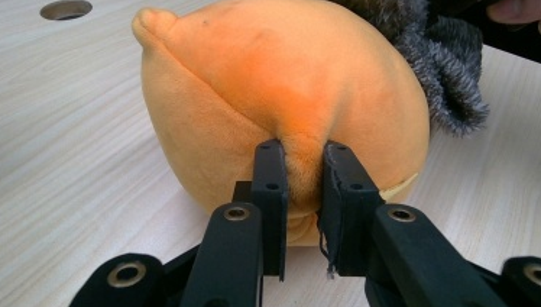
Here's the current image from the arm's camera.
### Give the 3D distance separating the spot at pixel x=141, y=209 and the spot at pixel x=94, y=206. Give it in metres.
about 0.027 m

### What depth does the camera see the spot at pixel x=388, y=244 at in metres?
about 0.064 m

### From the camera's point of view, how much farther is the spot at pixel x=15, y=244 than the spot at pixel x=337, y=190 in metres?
about 0.085 m

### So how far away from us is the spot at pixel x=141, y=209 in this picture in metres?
about 0.182 m

